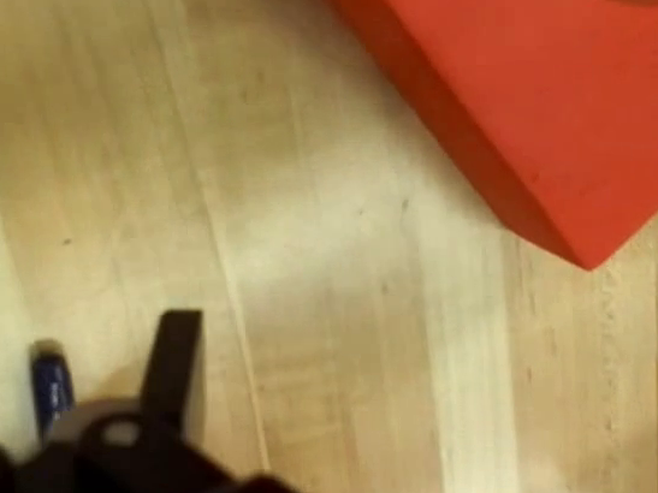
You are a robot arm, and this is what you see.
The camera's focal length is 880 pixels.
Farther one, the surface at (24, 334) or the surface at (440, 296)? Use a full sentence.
Checking the surface at (24, 334) against the surface at (440, 296), the farther from the camera turns out to be the surface at (440, 296).
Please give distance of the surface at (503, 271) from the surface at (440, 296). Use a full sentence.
The Euclidean distance from the surface at (503, 271) to the surface at (440, 296) measures 21 mm.
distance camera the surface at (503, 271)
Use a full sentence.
The estimated depth of the surface at (503, 271) from the camera is 265 mm.
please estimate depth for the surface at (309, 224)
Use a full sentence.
The distance from the camera to the surface at (309, 224) is 237 mm.
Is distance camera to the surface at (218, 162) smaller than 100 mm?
No.
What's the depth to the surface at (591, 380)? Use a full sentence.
In camera coordinates, the surface at (591, 380) has a depth of 288 mm.
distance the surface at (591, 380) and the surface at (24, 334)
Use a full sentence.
The vector from the surface at (591, 380) to the surface at (24, 334) has a length of 176 mm.
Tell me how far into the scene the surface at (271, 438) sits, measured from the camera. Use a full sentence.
From where the picture was taken, the surface at (271, 438) is about 251 mm away.
